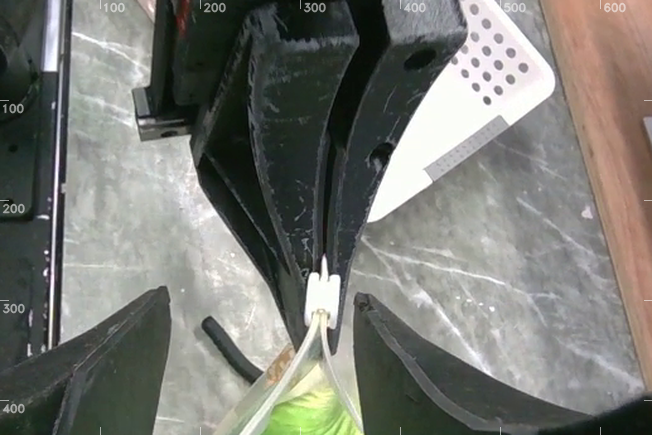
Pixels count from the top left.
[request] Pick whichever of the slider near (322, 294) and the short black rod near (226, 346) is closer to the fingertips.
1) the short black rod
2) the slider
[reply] 2
